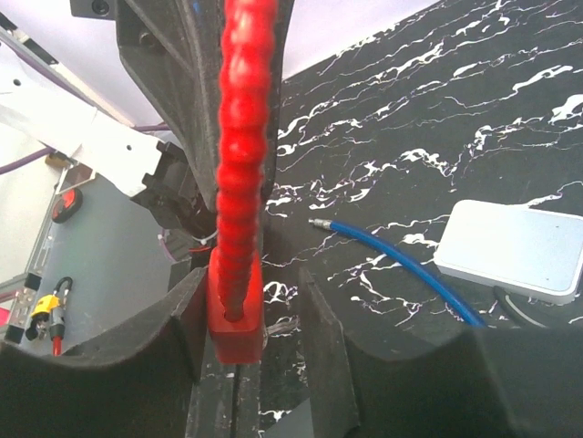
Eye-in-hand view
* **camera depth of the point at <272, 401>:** 15.8 inches
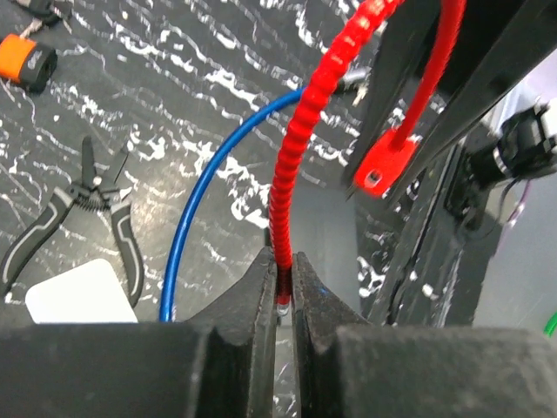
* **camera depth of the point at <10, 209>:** 13.8 inches
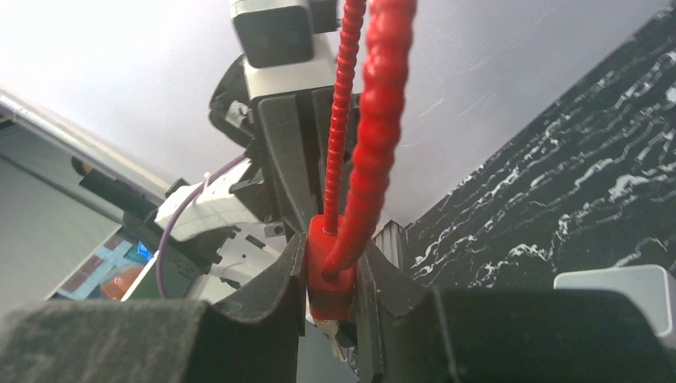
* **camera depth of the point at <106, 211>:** 111.4 inches
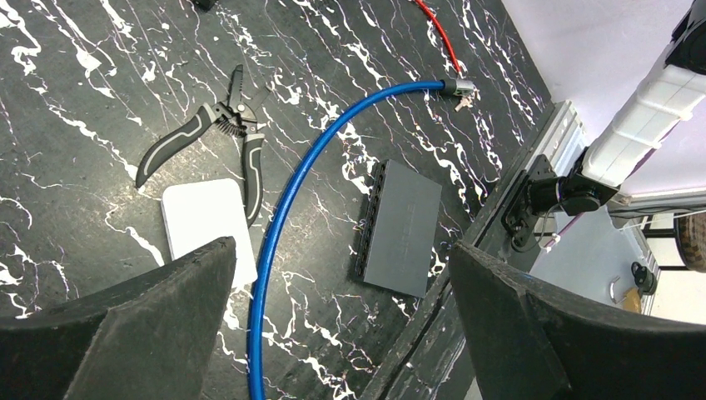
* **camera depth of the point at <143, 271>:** 12.6 inches
